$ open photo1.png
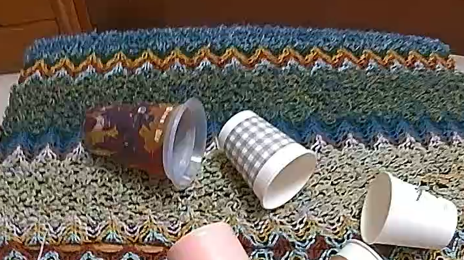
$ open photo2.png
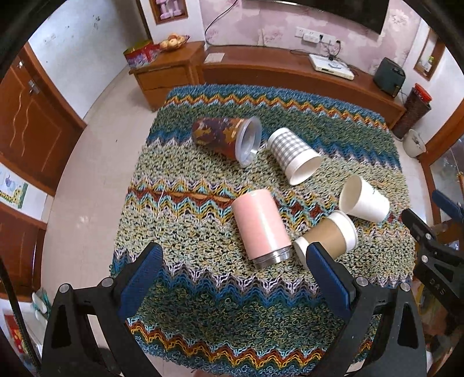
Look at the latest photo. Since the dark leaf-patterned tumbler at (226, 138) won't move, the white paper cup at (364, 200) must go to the left in the image to meet it.
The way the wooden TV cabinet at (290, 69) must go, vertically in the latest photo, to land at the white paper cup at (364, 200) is down.
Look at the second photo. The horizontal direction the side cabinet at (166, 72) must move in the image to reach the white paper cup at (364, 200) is right.
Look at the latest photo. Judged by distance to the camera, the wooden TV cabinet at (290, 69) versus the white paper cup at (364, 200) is farther.
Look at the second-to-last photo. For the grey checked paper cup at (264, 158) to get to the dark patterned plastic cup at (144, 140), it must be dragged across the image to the left.
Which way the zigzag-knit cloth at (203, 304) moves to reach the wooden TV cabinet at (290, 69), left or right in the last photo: right.
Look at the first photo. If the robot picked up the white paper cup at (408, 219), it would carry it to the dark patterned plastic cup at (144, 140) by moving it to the left in the frame.
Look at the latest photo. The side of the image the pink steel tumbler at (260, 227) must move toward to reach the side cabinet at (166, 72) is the left.
